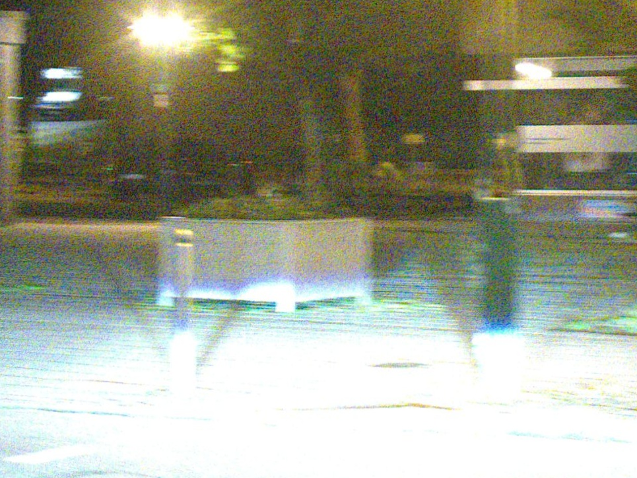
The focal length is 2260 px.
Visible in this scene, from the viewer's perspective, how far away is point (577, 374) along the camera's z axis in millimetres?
13475

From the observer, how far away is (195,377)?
13352mm

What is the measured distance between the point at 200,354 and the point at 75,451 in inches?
144

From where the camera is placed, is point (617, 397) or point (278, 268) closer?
point (617, 397)

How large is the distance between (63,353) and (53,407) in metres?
2.32

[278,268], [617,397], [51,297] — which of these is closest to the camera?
[617,397]

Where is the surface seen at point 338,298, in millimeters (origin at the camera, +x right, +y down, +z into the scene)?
(163, 477, 18093)

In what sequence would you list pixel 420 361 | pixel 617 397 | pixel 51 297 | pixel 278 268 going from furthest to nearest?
pixel 51 297 > pixel 278 268 > pixel 420 361 > pixel 617 397

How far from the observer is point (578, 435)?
11.0 meters

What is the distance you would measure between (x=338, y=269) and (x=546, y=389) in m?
5.68

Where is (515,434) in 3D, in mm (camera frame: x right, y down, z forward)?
(968, 950, 11070)

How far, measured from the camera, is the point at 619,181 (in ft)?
138

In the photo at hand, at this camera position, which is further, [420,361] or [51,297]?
[51,297]

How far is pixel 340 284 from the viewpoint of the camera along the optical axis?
59.4 ft

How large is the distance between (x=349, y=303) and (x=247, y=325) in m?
2.41

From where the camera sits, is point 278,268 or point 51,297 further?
point 51,297

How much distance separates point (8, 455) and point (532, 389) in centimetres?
326

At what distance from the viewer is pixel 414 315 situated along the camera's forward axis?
703 inches

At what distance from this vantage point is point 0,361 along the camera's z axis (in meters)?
14.1

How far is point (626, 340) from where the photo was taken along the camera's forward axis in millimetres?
15768

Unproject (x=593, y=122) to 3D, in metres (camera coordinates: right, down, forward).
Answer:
(5.17, -2.16, 42.30)

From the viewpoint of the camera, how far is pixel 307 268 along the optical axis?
17.6 meters

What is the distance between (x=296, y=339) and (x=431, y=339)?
3.06ft
